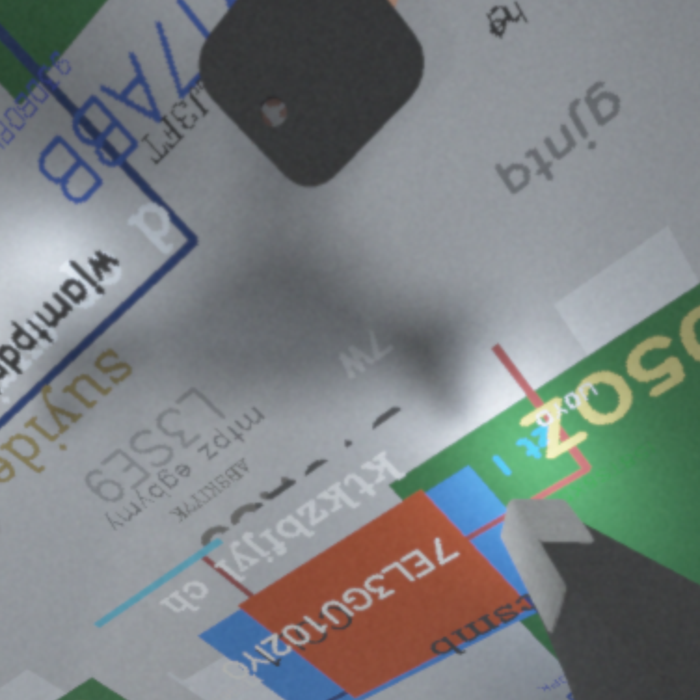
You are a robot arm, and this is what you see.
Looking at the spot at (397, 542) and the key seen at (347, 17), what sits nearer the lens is the key seen at (347, 17).
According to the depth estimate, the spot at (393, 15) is 64 mm from the camera.
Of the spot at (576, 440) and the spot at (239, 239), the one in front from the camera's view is the spot at (239, 239).
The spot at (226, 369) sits 85 mm from the camera.
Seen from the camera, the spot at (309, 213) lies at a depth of 76 mm.
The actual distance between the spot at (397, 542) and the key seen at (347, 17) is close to 100 mm.
